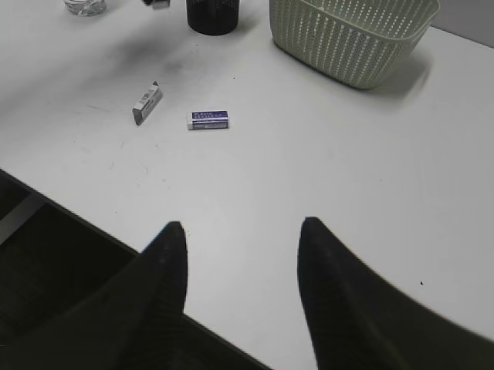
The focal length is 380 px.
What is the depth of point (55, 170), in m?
0.394
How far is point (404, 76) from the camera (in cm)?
52.8
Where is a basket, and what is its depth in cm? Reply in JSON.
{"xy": [353, 40], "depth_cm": 44.6}
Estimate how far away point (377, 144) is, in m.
0.447
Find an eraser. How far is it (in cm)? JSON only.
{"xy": [151, 98], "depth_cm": 44.7}
